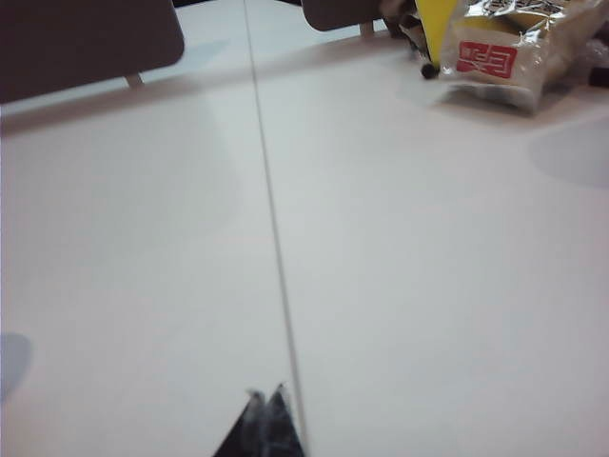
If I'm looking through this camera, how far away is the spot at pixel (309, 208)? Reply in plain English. 36.1 centimeters or so.
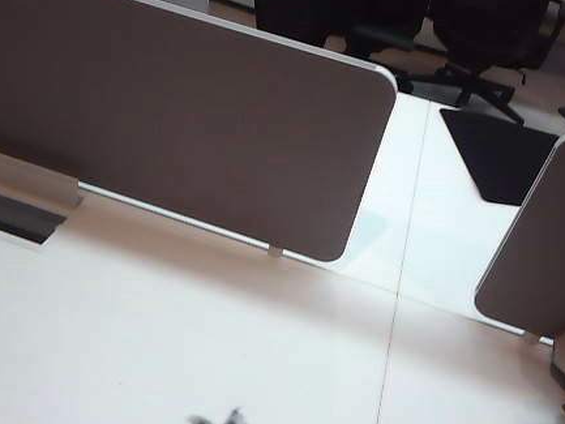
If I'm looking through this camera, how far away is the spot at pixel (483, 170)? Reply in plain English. 125.3 centimeters or so.
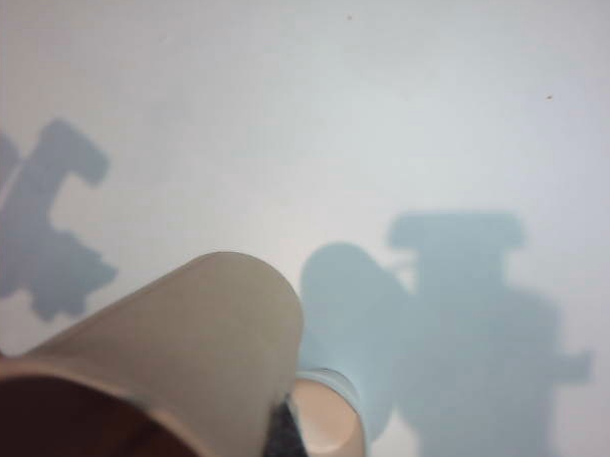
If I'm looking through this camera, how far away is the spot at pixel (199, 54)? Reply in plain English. 38.6 centimeters or so.
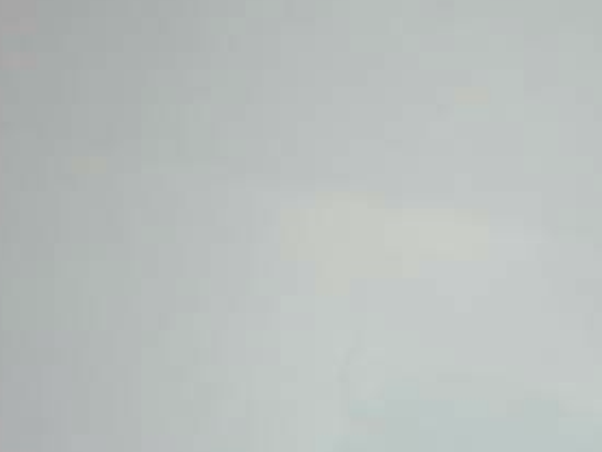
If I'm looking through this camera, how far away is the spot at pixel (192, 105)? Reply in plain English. 39.6 centimeters or so.
